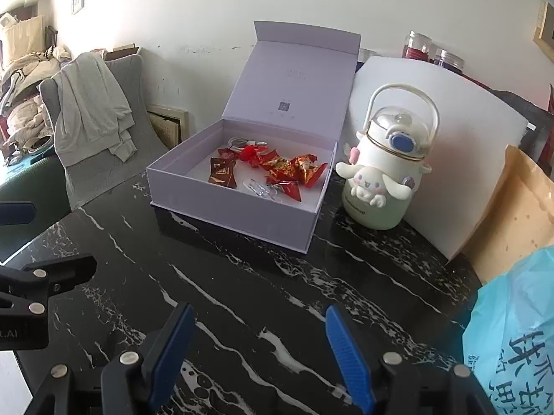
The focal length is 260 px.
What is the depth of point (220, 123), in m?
0.451
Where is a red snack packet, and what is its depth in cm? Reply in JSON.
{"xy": [290, 188], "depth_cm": 35.9}
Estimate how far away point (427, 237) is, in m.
0.329
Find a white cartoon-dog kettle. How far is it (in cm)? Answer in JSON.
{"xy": [387, 167], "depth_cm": 26.5}
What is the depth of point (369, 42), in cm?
43.5
